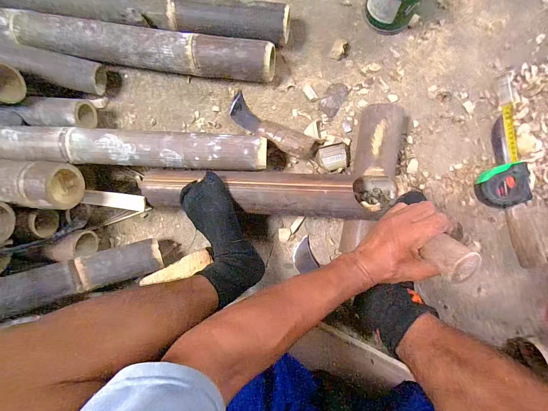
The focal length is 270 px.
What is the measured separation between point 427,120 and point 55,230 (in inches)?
29.97

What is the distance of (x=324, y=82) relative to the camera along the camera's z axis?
560 mm

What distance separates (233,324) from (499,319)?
0.559 meters

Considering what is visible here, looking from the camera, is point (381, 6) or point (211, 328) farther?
point (381, 6)

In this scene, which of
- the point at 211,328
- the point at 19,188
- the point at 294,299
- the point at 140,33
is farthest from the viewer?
the point at 140,33

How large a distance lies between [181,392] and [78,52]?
2.090 ft

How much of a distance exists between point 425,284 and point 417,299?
0.219 metres

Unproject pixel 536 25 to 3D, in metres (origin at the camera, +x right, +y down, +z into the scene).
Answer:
(0.511, -0.350, 0.530)

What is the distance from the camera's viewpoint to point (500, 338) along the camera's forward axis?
0.535m

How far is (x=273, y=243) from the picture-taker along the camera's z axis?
579 millimetres

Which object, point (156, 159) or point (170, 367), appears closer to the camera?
point (170, 367)

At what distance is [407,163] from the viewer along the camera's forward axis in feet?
1.820

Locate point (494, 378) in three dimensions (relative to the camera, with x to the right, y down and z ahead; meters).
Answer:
(0.194, 0.152, 0.239)

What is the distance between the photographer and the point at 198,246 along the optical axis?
59.3 cm

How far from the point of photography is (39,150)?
47.7cm

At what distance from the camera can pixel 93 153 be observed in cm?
49.5

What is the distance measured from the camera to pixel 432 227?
330 mm

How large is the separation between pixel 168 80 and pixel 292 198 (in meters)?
0.372

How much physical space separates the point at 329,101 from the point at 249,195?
26.3cm

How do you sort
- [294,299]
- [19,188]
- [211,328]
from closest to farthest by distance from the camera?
[211,328], [294,299], [19,188]

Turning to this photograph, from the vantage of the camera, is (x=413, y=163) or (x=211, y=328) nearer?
(x=211, y=328)

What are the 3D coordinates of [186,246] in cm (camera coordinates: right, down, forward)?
(-19.1, 8.9, 59.6)

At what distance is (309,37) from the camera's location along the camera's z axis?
1.845 feet
